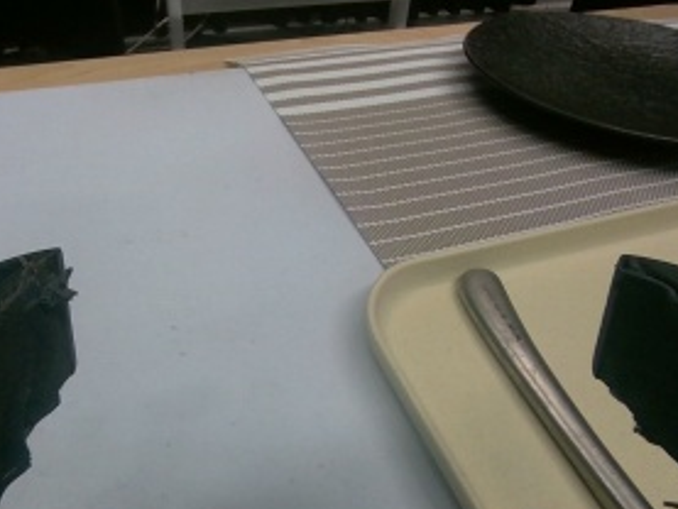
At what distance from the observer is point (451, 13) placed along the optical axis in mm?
2445

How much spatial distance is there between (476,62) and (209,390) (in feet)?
0.912

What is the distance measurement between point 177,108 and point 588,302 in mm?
251

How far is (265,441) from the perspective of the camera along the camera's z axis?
166 millimetres

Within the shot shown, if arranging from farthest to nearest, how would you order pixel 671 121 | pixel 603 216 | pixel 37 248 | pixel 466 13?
pixel 466 13 → pixel 671 121 → pixel 603 216 → pixel 37 248

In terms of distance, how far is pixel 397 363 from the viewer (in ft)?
0.582

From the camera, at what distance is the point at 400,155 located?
303 mm

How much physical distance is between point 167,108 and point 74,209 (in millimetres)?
110

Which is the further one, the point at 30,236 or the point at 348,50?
the point at 348,50

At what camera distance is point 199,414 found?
6.70 inches

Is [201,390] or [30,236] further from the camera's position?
[30,236]

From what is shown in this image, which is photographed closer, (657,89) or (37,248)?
(37,248)

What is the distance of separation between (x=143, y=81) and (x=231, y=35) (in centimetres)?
187.1

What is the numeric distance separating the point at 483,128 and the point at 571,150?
2.01 inches

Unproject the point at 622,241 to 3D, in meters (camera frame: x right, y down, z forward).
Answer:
(0.128, -0.006, 0.255)

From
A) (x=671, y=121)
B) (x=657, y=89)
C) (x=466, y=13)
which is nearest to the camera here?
(x=671, y=121)

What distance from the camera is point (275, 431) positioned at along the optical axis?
0.553ft

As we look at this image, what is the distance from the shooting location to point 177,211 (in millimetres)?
248

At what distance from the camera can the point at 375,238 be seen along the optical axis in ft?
0.805

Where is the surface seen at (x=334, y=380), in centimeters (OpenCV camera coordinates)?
(-0.2, 4.4, 18.6)

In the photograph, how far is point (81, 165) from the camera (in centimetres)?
27.0

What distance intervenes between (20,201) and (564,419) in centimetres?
24.7

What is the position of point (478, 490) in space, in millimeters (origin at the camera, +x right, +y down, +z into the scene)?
(40, 69, 159)
